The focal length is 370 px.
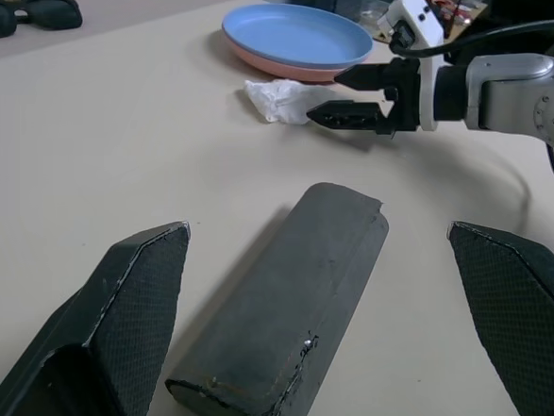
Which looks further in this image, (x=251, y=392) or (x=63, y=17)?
(x=63, y=17)

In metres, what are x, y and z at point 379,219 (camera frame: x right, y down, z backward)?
(0.062, 0.007, -0.222)

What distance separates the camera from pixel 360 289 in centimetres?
20.1

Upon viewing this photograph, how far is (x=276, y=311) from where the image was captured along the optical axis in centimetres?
16.8

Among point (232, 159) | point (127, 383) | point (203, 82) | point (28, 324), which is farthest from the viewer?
point (203, 82)

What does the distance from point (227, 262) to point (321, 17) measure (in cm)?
42.4

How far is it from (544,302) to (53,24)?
53.6cm

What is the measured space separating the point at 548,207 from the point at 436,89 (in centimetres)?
14.5

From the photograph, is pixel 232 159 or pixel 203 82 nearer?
pixel 232 159

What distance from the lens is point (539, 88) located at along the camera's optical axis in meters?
0.257

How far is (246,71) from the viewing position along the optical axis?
417 mm

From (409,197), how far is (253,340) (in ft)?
0.630

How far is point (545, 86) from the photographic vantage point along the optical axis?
10.03 inches

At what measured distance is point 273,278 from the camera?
0.181 meters

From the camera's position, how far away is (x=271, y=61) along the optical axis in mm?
387

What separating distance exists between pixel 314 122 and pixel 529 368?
0.299 meters

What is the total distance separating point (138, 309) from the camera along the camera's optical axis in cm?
7.1

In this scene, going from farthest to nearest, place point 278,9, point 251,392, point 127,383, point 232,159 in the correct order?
point 278,9, point 232,159, point 251,392, point 127,383

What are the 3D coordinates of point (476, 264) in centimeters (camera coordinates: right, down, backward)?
(4.7, 1.4, -8.6)

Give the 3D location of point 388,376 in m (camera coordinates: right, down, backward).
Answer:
(0.057, 0.087, -0.187)

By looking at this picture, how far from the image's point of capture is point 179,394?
153mm

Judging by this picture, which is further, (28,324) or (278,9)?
(278,9)

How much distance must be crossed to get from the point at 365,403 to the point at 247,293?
7.8cm
